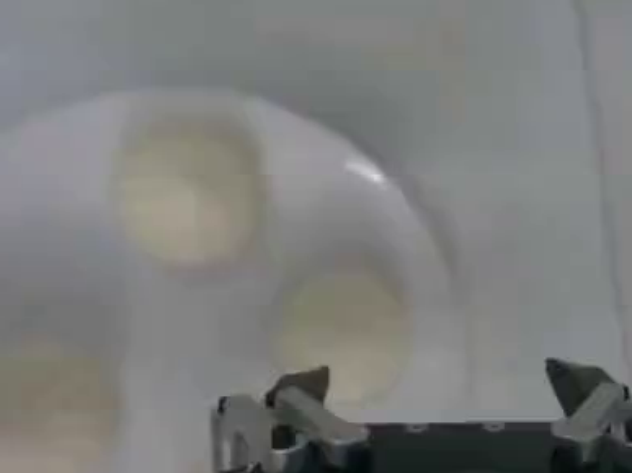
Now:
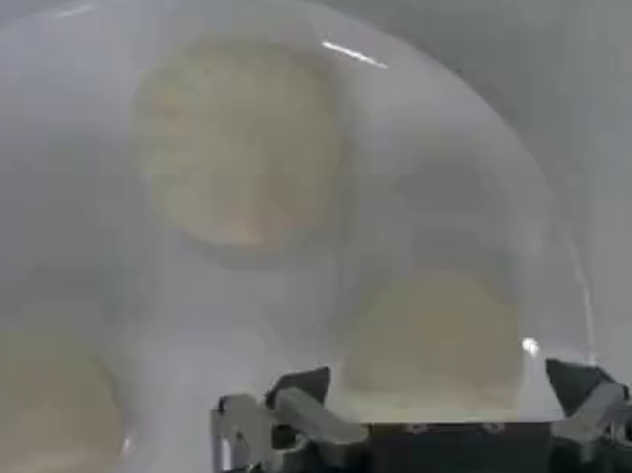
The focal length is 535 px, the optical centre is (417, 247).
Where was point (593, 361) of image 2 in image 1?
[465, 335]
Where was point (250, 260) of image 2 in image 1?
[203, 280]
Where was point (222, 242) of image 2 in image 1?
[181, 269]
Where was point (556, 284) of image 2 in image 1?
[430, 281]
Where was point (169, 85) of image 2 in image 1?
[136, 160]
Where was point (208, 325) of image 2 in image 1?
[173, 331]
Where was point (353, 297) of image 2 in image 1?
[282, 302]
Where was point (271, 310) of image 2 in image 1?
[221, 316]
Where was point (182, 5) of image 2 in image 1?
[144, 105]
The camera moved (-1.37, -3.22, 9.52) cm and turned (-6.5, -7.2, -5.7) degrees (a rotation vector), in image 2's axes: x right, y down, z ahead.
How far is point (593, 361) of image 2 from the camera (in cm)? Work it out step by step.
In image 1: (465, 335)
Lens distortion: small
With the camera's turn undone = (465, 335) rotated by (6.5, 7.2, 5.7) degrees = (527, 282)
Parallax in y = 282 − 361 = -79 px
Pixels from centre = 282 − 247 = 35 px
Depth = (focal length × move down − pixels from centre × move ahead) ÷ parallax = (535 × (-3.22) − 35 × 9.52) ÷ (-79) = (-1722.7 − 333.2) ÷ (-79) = -2055.9 ÷ (-79) = 26.0 cm
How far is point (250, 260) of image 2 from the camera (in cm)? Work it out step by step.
In image 1: (203, 280)
Lens distortion: small
With the camera's turn undone = (203, 280) rotated by (6.5, 7.2, 5.7) degrees = (278, 202)
Parallax in y = 202 − 260 = -58 px
Pixels from centre = 202 − 247 = -45 px
Depth = (focal length × move down − pixels from centre × move ahead) ÷ parallax = (535 × (-3.22) − (-45) × 9.52) ÷ (-58) = (-1722.7 − (-428.4)) ÷ (-58) = -1294.3 ÷ (-58) = 22.3 cm
